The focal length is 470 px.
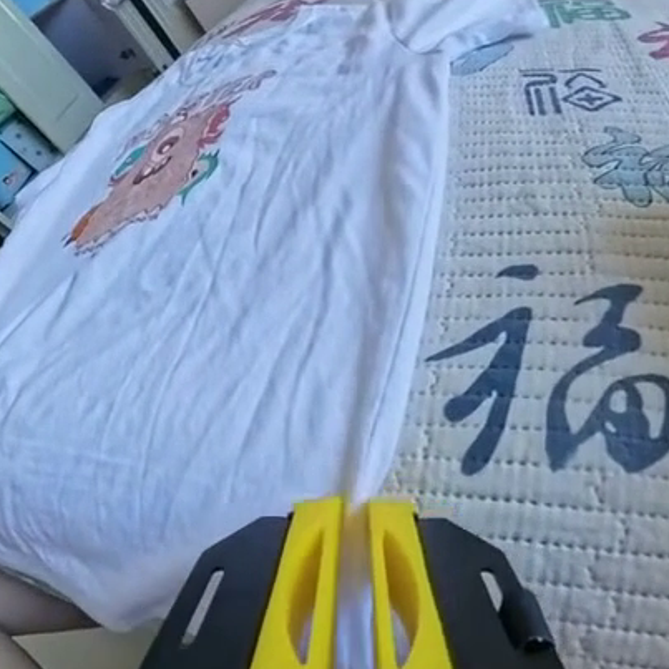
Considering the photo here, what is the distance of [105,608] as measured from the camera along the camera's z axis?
23.8 cm

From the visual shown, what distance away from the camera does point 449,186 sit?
0.263m

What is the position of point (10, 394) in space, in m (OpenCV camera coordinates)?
(-0.262, 0.027, 0.334)

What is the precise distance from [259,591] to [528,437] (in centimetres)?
11.7

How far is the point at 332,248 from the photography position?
0.261 m

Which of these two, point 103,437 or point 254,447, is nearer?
point 254,447

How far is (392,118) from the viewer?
0.328m

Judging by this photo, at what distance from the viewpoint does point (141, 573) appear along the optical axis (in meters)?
0.216

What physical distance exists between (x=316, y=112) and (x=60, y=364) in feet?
0.893

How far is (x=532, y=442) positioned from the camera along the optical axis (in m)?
0.156

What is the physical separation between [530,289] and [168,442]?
18.7 cm

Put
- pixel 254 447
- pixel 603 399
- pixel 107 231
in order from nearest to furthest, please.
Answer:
pixel 603 399
pixel 254 447
pixel 107 231

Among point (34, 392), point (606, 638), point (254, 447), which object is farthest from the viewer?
point (34, 392)

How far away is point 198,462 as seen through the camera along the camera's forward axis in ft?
0.696

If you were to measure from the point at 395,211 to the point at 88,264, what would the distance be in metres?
0.282

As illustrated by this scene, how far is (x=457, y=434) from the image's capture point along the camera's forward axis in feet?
0.556

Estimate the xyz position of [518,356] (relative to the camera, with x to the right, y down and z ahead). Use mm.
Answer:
(73, 5, 180)

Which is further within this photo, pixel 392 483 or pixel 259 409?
pixel 259 409

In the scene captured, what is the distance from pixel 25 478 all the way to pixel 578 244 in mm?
359

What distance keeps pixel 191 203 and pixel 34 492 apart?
240 millimetres

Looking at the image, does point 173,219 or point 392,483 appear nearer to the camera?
point 392,483

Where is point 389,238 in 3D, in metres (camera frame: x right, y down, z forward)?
(0.027, -0.051, 0.249)

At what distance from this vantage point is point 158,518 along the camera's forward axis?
8.25 inches
